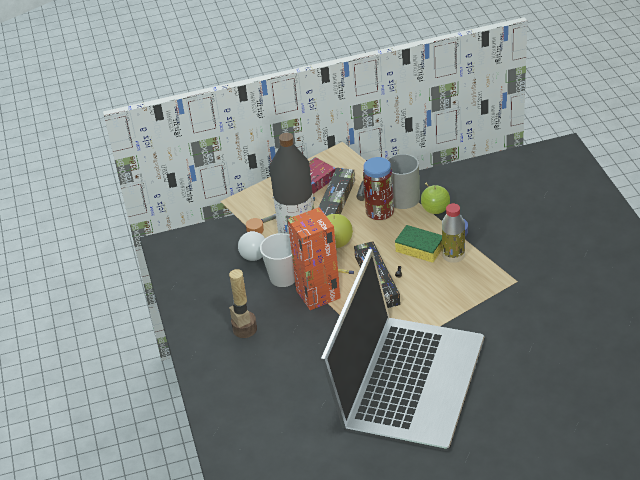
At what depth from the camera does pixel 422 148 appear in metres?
3.535

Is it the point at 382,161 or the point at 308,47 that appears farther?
the point at 308,47

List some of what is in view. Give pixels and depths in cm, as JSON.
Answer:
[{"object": "cup", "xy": [278, 259], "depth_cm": 277.3}, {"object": "bottle", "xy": [290, 182], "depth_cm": 276.9}]

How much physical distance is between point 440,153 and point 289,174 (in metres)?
0.906

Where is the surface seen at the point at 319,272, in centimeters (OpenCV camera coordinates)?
(-0.1, 6.9, 272.6)

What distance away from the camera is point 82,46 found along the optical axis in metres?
5.112

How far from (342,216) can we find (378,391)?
492 millimetres

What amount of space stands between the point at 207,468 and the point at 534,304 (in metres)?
0.790

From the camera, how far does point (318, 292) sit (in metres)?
2.761

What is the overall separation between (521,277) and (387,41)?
2326 mm

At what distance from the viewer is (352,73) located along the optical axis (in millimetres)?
3311

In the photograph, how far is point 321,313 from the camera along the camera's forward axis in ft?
9.103

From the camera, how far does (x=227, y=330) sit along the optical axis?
2.758 m

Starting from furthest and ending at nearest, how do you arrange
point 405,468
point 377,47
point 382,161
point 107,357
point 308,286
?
point 377,47 > point 107,357 > point 382,161 > point 308,286 > point 405,468

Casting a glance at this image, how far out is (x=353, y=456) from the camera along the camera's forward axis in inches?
97.38

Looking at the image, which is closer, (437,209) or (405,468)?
(405,468)

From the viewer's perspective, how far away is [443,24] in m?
5.025

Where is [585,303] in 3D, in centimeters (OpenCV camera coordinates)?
(56.8, 13.6, 273.5)
